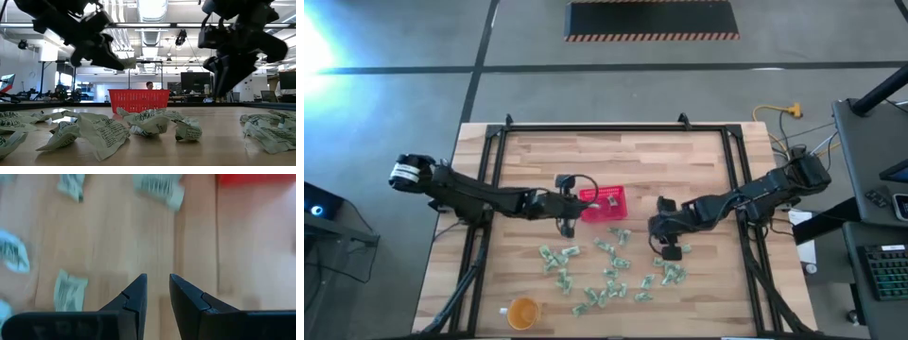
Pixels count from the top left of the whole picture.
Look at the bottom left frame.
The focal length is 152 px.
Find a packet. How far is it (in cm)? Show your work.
Position in the image: (69, 289)
Edge pixels: (54, 289), (84, 295)
Size in pixels = √((84 - 54)² + (295 - 289)²) = 31 px
Real size ≈ 2.9 cm
Distance = focal length × real size / size in pixels = 152 × 2.9 / 31 = 14.2 cm
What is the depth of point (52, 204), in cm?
15.1
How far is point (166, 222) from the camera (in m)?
0.150
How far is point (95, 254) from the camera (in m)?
0.146
